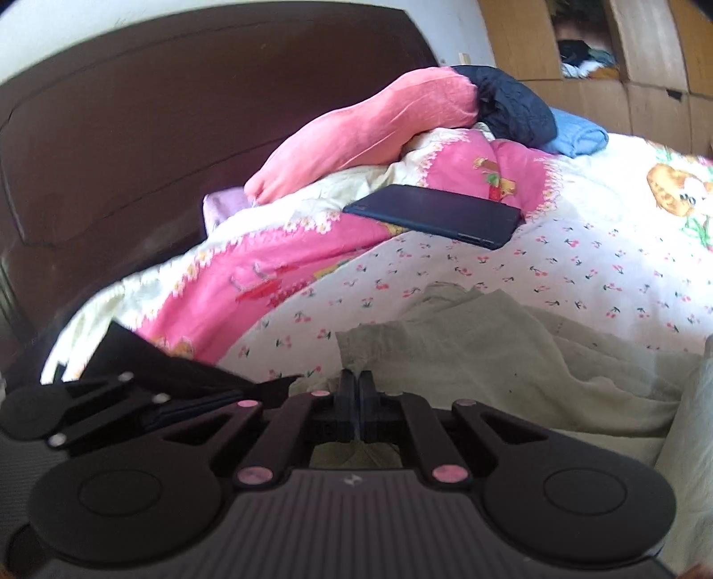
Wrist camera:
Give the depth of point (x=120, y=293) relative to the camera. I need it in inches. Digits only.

16.7

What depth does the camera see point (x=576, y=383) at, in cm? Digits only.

13.5

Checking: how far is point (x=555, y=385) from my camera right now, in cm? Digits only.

13.8

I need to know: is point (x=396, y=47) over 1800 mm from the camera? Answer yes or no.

No.

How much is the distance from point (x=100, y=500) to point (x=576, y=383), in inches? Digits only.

7.3

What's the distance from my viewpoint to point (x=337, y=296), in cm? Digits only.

29.6

